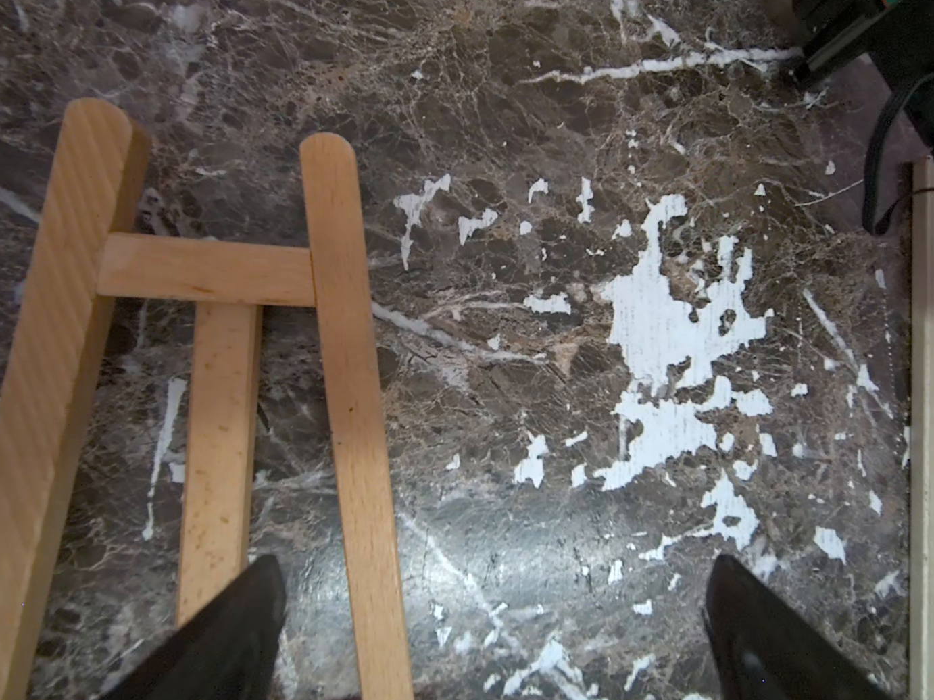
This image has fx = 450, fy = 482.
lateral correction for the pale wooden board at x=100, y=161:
Left
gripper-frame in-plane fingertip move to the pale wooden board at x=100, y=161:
Left by 12 cm, up by 7 cm
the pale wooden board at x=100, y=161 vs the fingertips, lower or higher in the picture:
Higher
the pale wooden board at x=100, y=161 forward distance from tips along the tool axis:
8 cm
